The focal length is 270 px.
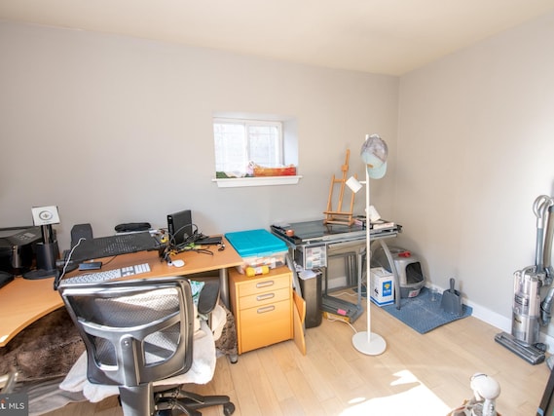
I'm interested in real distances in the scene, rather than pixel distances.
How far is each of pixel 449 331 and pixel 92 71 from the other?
3348 millimetres

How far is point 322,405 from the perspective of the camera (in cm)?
157

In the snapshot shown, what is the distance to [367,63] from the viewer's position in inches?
102

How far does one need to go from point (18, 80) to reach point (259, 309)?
2.22m

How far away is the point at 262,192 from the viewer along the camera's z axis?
8.27 ft

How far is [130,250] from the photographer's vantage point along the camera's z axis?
5.18ft

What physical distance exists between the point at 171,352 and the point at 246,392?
2.60 ft

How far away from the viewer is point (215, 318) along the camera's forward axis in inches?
58.8

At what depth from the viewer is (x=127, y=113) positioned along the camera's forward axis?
6.62 feet

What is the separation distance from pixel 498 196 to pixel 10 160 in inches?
140

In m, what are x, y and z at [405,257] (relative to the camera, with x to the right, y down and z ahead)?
(1.29, 0.50, 2.75)

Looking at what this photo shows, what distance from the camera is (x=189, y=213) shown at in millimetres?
2168

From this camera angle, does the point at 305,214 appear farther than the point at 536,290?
Yes

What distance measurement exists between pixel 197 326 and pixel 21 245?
3.74ft

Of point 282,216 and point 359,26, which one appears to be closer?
point 359,26

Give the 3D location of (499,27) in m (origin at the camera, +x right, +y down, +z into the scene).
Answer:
(1.62, -1.31, 2.00)

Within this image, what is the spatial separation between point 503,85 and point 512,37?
12.7 inches

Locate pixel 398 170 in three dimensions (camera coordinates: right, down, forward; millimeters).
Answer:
(1364, -426, 3076)

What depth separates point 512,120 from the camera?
2.06m

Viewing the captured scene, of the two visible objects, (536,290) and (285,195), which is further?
(285,195)

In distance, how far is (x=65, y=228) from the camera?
6.37 ft
